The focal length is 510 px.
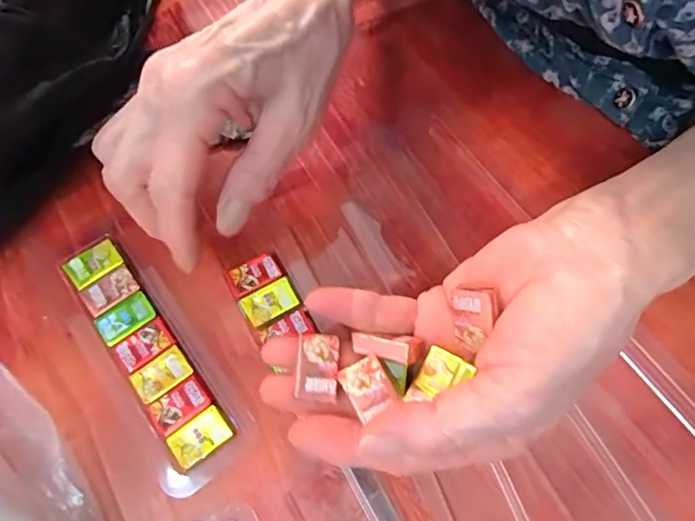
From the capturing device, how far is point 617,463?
228 mm

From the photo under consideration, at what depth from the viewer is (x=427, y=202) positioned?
0.910ft

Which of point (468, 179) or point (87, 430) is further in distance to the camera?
point (468, 179)

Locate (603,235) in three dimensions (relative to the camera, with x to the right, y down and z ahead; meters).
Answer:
(0.087, -0.008, 0.172)

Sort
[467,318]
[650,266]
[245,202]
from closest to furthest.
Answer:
[650,266]
[467,318]
[245,202]

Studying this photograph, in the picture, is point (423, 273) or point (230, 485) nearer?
point (230, 485)

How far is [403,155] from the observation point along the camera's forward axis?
0.943 feet

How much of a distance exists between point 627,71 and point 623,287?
0.573 feet

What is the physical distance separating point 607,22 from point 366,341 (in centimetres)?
18.0

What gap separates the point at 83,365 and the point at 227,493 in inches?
3.69

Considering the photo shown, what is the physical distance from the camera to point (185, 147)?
0.615ft

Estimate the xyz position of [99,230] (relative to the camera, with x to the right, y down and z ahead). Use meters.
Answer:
(-0.131, -0.016, 0.267)

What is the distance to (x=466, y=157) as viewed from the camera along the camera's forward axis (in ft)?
0.939

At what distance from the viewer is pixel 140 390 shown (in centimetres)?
23.2

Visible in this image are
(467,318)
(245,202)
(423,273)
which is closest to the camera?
(467,318)

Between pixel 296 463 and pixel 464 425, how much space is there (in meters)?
0.101

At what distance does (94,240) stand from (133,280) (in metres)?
0.035

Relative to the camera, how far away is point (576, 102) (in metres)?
0.300

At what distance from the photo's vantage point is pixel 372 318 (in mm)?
201

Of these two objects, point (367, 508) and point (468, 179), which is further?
point (468, 179)

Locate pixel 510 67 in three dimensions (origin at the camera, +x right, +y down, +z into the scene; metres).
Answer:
(0.101, -0.119, 0.312)

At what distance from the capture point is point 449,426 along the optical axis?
0.158 metres
